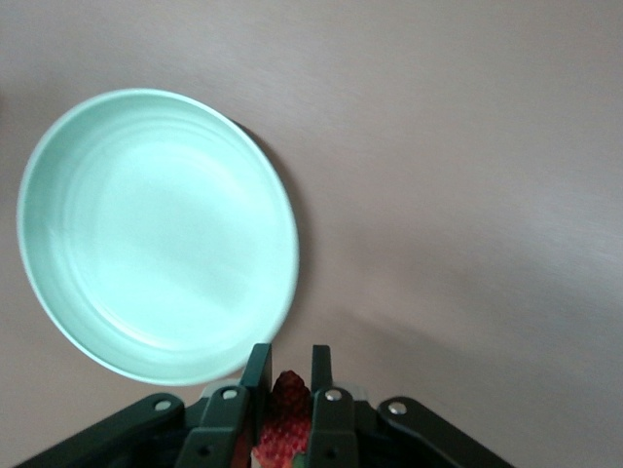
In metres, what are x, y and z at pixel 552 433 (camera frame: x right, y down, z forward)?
(0.163, 0.133, 0.256)

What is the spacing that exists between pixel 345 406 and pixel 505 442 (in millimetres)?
215

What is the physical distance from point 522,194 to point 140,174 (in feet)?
0.83

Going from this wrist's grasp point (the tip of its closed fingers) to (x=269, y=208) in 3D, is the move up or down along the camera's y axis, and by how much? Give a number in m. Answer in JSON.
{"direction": "up", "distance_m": 0.082}

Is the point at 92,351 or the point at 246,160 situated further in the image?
the point at 92,351

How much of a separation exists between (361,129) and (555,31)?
121 mm

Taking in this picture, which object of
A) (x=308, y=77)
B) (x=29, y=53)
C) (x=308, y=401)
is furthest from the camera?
(x=29, y=53)

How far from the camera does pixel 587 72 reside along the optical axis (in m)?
0.21

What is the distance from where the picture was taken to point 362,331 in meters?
0.26

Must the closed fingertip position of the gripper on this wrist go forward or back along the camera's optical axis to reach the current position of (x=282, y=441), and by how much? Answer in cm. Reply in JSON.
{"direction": "back", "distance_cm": 2.8}

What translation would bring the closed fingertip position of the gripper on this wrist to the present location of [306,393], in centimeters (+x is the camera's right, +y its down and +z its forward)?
(0.7, -0.1, -1.6)

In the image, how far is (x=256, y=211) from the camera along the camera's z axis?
0.829 ft

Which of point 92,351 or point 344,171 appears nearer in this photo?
point 344,171

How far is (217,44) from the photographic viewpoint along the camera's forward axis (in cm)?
24.3

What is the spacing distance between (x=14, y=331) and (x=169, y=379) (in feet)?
0.51

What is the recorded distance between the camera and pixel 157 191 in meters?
0.26

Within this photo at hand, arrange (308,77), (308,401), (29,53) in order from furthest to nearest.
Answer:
(29,53)
(308,77)
(308,401)

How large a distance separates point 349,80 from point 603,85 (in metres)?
0.14

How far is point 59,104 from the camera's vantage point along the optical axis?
0.877 feet

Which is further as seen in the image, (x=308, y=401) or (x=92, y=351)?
(x=92, y=351)

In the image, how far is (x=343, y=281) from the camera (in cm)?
25.8

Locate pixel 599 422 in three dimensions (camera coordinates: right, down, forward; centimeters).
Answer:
(19.0, 12.3, 25.0)

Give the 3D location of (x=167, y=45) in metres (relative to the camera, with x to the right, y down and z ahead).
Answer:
(-0.097, -0.128, 0.248)

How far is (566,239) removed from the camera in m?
0.23

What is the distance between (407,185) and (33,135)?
27.1 cm

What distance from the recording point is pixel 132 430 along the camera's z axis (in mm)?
98

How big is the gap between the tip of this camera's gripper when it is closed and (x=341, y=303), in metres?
0.10
